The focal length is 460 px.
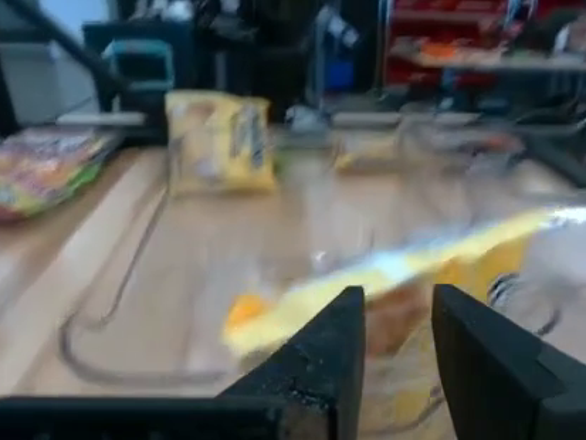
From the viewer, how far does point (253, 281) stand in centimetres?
39.0

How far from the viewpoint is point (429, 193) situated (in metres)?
0.57

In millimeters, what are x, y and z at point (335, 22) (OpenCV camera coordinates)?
(47, -214, 495)

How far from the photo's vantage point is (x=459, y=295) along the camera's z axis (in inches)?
3.66

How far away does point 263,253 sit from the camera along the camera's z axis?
1.421ft

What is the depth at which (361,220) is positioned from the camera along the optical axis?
19.50 inches

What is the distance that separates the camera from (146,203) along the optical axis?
0.54m

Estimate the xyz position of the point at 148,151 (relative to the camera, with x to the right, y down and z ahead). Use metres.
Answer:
(-0.212, -0.103, 0.716)

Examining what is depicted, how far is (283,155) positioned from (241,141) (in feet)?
0.47

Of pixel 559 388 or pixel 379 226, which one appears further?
pixel 379 226

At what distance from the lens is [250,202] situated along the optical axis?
21.39 inches

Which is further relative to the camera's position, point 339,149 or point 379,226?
point 339,149

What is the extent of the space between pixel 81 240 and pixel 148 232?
59mm

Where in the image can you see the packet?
[365, 273]

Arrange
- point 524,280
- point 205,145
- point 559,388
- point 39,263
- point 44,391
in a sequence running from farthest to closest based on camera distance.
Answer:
point 205,145
point 39,263
point 524,280
point 44,391
point 559,388

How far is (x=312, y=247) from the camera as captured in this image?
0.44 meters

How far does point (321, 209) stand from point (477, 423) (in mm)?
453

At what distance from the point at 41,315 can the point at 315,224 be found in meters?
0.25
